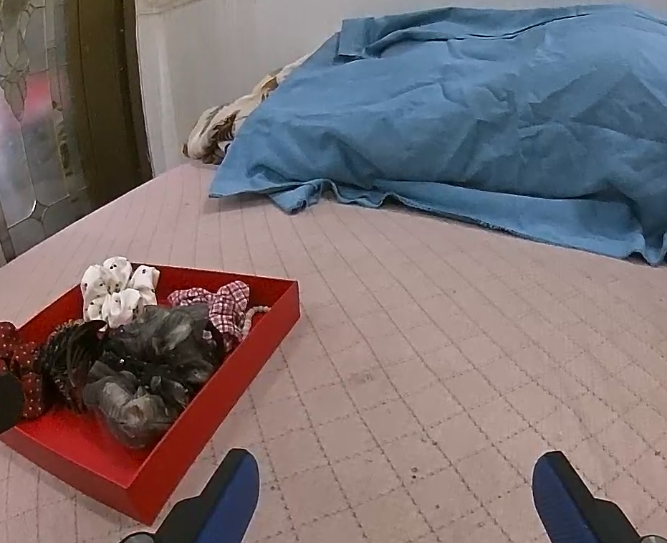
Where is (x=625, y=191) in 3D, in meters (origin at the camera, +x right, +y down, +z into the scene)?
(0.394, -0.125, 0.504)

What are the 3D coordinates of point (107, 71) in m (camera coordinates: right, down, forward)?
(-0.681, -0.609, 1.087)

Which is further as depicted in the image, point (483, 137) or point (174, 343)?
point (483, 137)

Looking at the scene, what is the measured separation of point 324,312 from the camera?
402 mm

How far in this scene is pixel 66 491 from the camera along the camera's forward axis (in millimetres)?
222

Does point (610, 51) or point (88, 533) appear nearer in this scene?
point (88, 533)

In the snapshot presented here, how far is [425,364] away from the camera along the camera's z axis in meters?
0.33

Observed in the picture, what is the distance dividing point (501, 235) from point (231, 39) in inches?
38.06

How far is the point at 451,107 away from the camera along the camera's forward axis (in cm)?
60.7

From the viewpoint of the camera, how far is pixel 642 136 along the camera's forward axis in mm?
473

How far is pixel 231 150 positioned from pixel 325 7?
1.589 feet

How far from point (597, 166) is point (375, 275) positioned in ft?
1.15

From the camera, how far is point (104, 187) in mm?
1179

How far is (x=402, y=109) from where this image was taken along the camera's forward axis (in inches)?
25.61

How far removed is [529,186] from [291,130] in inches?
15.60

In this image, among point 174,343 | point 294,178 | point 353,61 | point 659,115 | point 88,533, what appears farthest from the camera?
point 353,61

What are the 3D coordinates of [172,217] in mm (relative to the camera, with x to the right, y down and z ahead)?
(-265, -93, 686)

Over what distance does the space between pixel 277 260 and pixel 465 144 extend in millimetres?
316

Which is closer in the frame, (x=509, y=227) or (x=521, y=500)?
(x=521, y=500)

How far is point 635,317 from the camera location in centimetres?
36.0

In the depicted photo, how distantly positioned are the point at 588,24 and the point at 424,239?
1.690ft

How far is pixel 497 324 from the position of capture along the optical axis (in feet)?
1.21

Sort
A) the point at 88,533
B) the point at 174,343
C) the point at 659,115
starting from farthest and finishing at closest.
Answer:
the point at 659,115
the point at 174,343
the point at 88,533
